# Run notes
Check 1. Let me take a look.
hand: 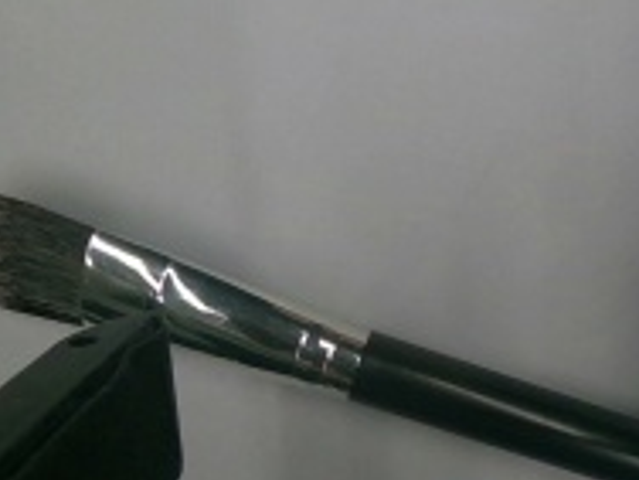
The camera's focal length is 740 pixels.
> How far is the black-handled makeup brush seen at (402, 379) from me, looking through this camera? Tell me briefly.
About 5 inches from the camera.
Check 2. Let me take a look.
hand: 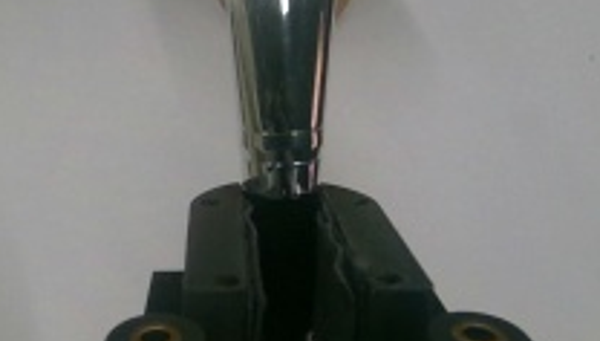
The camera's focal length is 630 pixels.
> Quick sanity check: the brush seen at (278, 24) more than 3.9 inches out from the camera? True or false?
False.
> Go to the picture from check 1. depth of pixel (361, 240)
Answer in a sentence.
Its depth is about 5 inches.
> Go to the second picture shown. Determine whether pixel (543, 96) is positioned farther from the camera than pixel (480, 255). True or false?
True.
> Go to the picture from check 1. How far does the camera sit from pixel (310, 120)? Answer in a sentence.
Pixel (310, 120) sits about 5 inches away.
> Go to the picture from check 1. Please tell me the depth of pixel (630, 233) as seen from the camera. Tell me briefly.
5 inches, roughly.
